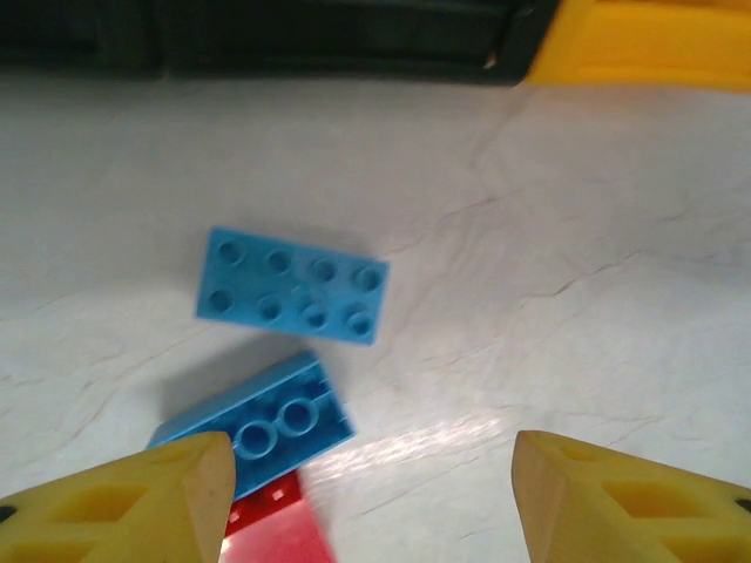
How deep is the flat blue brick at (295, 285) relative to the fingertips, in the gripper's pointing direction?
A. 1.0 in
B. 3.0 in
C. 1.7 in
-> B
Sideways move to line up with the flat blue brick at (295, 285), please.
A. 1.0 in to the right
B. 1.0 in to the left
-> B
